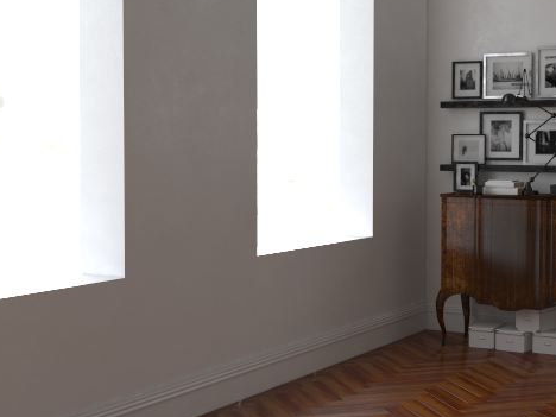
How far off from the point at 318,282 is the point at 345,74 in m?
1.75

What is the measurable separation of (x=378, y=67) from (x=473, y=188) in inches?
47.2

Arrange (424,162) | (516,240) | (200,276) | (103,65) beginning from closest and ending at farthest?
(103,65), (200,276), (516,240), (424,162)

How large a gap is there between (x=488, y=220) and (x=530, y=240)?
0.36 metres

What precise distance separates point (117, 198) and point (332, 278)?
7.74 feet

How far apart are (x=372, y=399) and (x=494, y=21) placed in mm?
3604

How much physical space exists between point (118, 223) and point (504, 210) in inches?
133

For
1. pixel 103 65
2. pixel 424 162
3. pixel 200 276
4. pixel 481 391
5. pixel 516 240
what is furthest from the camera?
pixel 424 162

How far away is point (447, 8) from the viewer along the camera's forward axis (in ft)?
28.8

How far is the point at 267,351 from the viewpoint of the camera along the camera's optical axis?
688 centimetres

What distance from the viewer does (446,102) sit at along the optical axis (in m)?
8.64

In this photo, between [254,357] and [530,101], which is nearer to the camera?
[254,357]

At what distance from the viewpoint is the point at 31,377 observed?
5.11 m

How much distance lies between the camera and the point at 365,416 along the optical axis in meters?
6.15

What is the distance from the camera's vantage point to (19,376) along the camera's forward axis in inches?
198

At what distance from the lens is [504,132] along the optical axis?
854 cm

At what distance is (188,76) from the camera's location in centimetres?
606

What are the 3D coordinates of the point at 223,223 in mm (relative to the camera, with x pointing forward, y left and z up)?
(6409, 321, -92)

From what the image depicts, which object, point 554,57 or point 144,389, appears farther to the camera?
point 554,57

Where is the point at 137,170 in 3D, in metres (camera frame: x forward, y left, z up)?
(5.71, 0.74, 0.20)

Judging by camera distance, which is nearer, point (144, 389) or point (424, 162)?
point (144, 389)

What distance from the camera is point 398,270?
8.55 m

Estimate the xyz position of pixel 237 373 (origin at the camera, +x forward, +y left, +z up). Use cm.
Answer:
(655, 25, -101)
